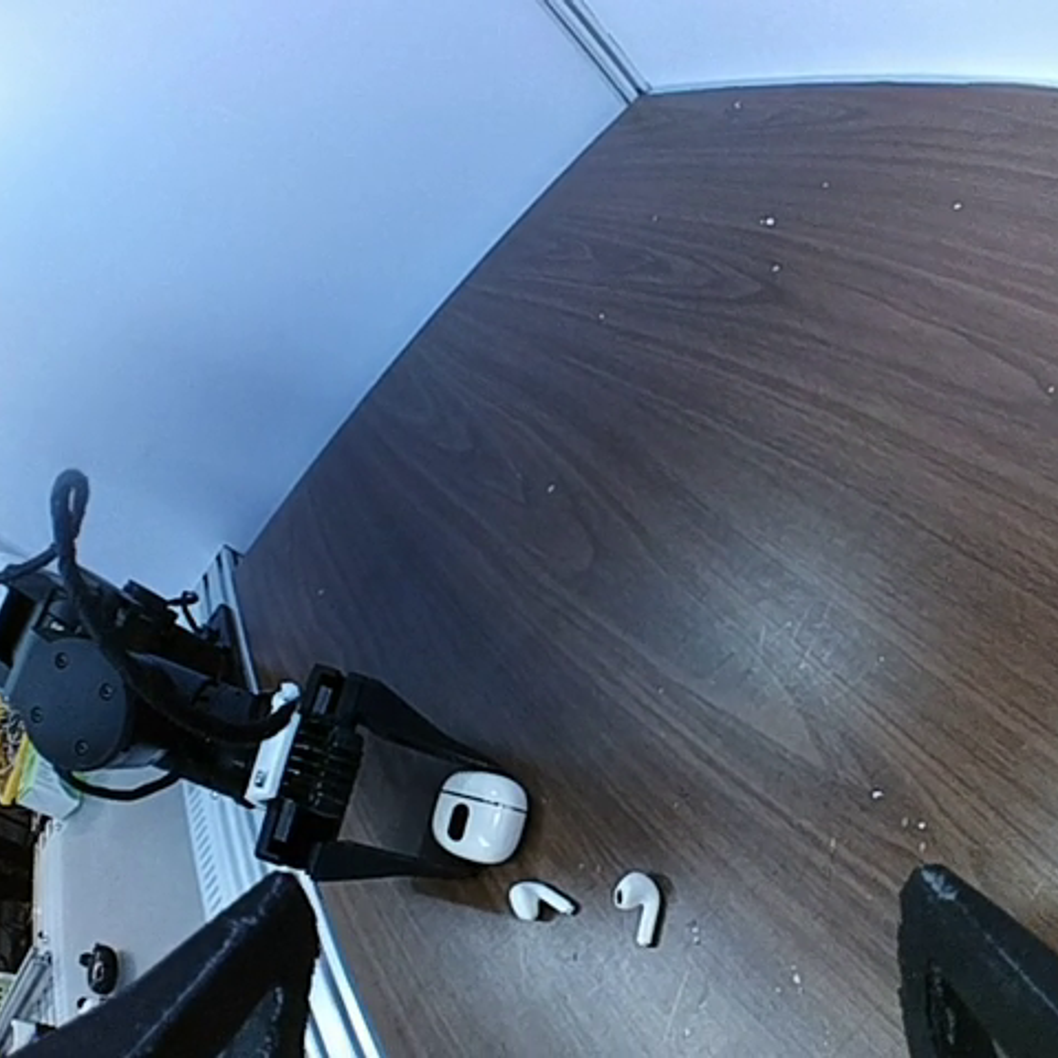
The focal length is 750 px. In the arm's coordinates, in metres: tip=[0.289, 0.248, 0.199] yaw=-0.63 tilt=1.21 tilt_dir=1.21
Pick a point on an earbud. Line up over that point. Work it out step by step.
Earbud: pixel (635, 891)
Spot straight below the gripper: (921, 972)
Error right in the picture ≈ -0.110 m
Error up in the picture ≈ 0.052 m
Picture right, in the arm's axes = (cos(yaw), sin(yaw)) = (cos(-0.63), sin(-0.63)) = (0.808, -0.589)
Picture up, in the arm's axes = (-sin(yaw), cos(yaw)) = (0.589, 0.808)
Move = error right · picture right + error up · picture up = -0.110 · (0.808, -0.589) + 0.052 · (0.589, 0.808) = (-0.058, 0.107) m
Goal = tip + move = (0.289, 0.248) + (-0.058, 0.107) = (0.231, 0.355) m
Length of the move = √((-0.058)² + 0.107²) = 0.122 m
Lined up to begin with (within 0.02 m)? 0.122 ≥ 0.02, so no
